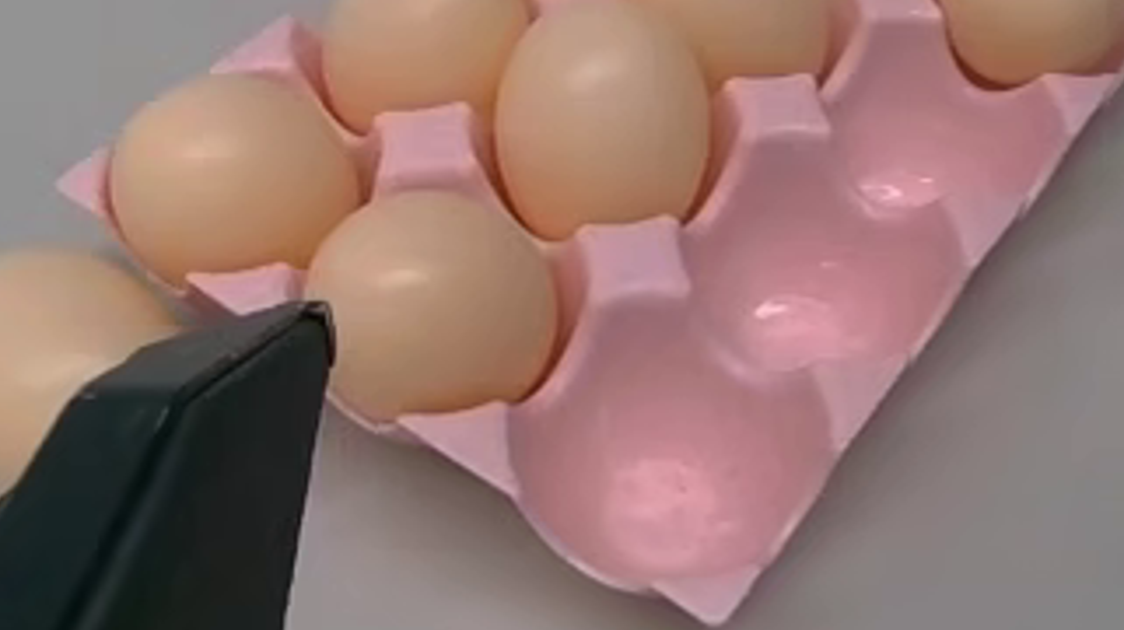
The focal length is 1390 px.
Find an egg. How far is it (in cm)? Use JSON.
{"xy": [232, 173], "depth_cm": 22.0}
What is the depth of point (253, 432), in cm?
8.4
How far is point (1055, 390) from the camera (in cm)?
26.0
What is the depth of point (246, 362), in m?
0.084
